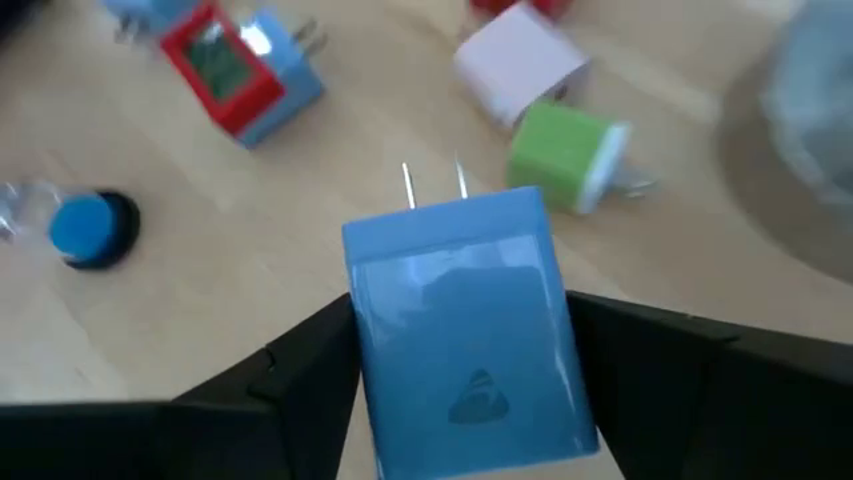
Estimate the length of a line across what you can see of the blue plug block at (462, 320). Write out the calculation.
Actual span ≈ 4.3 cm
Edges: (359, 336), (567, 304)
Span in pixels = √((567 - 359)² + (336 - 304)²) = 210 px
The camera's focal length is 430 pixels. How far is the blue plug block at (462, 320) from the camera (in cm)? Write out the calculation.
Distance = focal length × actual span / span in pixels = 430 × 4.3 / 210 = 8.8 cm
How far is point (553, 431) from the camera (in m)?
0.082
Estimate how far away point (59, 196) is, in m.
0.212
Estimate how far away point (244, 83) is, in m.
0.191
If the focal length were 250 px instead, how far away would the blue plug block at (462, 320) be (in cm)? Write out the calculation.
Distance = focal length × actual span / span in pixels = 250 × 4.3 / 210 = 5.1 cm
